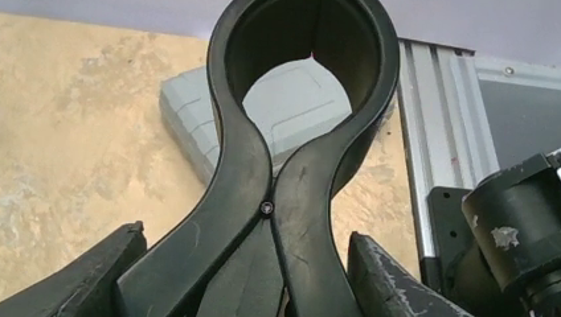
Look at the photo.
Depth difference? the spot at pixel (286, 138) vs. the empty clip @ (299, 41).
[a] 46cm [b] 33cm
=> b
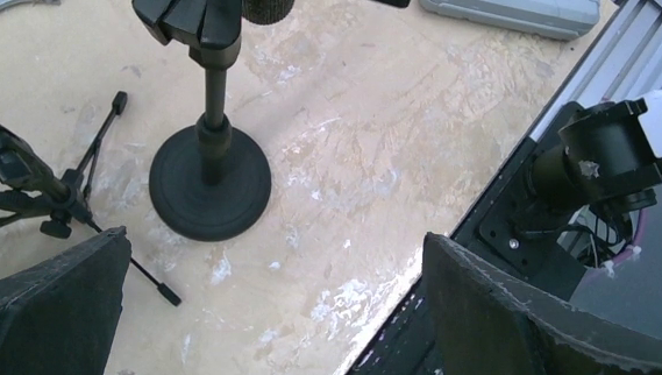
Depth difference? the spot at pixel (382, 28) vs. the spot at pixel (20, 362).
[a] 45cm [b] 30cm [c] 69cm [d] 20cm
=> a
